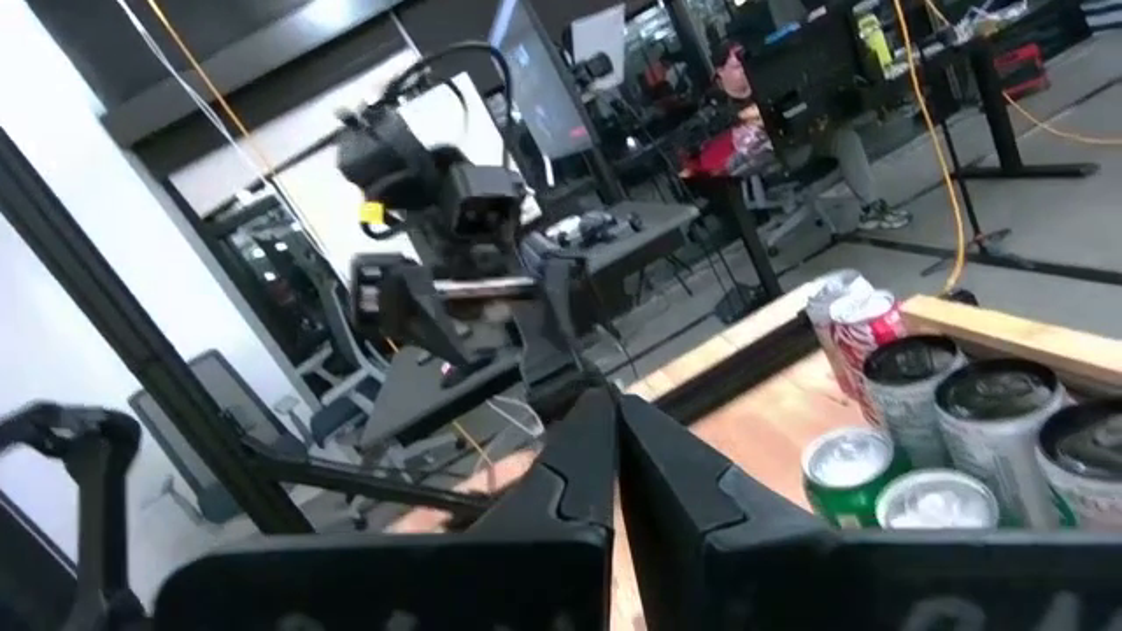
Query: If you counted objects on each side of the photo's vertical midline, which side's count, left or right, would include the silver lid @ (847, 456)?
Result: Right.
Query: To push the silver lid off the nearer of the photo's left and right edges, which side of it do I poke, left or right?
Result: Left.
